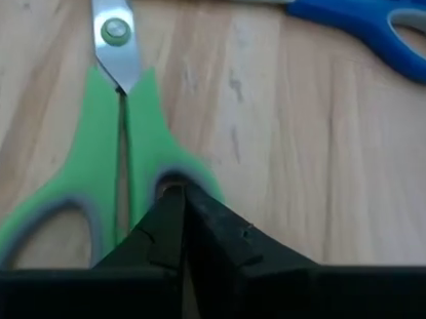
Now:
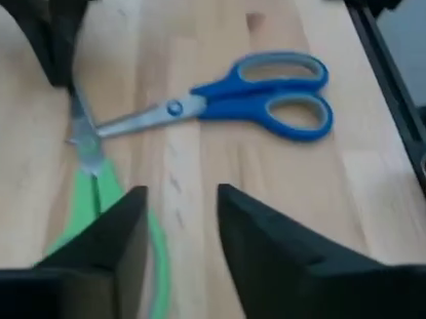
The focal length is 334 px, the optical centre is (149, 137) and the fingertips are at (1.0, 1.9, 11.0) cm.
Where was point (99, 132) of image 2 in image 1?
out of view
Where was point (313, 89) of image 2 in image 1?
out of view
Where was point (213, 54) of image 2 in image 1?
out of view
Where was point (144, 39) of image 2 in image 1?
out of view
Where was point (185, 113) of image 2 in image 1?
out of view
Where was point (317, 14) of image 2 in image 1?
out of view
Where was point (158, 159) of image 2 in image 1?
[216, 45]
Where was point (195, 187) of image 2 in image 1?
[264, 100]
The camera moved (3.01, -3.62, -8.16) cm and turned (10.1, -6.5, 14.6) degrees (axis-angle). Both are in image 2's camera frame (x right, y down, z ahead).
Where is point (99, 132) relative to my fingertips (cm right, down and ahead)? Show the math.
Match in image 1: out of view, so can't triangulate
Depth by eye ~ 23.2 cm
Right of the camera = (x - centre x) * depth / focal length = (99 - 149) * 23.2 / 334 = -3.5 cm
Down from the camera = (y - centre y) * depth / focal length = (132 - 137) * 23.2 / 334 = -0.3 cm
From the fingertips = (right, down, depth) - fingertips = (-3.5, -0.3, 23.2) - (1.0, 1.9, 11.0) = (-4.5, -2.2, 12.2) cm
Between the fingers? no
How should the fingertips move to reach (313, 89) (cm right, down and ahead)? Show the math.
Match in image 1: out of view, so can't triangulate
Depth by eye ~ 23.8 cm
Right of the camera = (x - centre x) * depth / focal length = (313 - 149) * 23.8 / 334 = 11.7 cm
Down from the camera = (y - centre y) * depth / focal length = (89 - 137) * 23.8 / 334 = -3.4 cm
From the fingertips = (right, down, depth) - fingertips = (11.7, -3.4, 23.8) - (1.0, 1.9, 11.0) = (10.7, -5.3, 12.8) cm
Between the fingers? no
